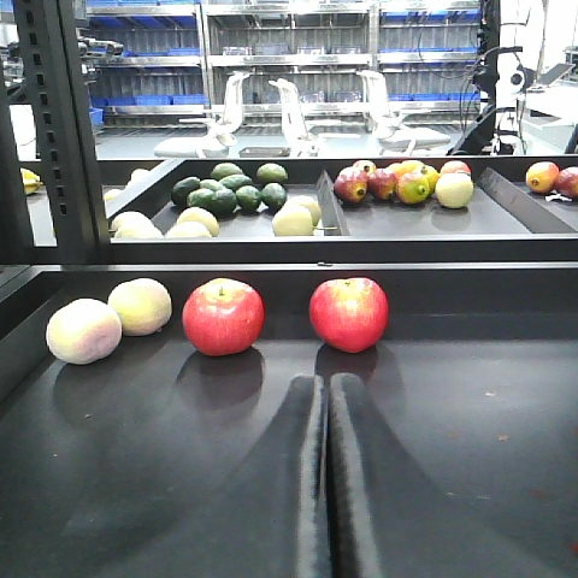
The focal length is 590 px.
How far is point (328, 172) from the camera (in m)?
1.59
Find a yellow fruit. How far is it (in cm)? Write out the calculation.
Location: (84, 328)
Edges: (83, 299), (83, 364)
Apparent span = 364 - 299 = 65 px
Real span ≈ 7.6 cm
Depth = focal length · real span / apparent span = 590 · 7.6 / 65 = 69.0 cm
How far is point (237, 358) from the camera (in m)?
0.73
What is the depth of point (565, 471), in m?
0.53
